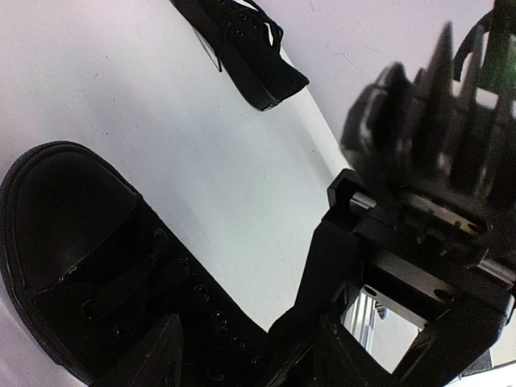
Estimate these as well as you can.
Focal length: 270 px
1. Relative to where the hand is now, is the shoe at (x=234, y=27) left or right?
Left
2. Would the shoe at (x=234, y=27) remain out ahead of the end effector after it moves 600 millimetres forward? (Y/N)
N
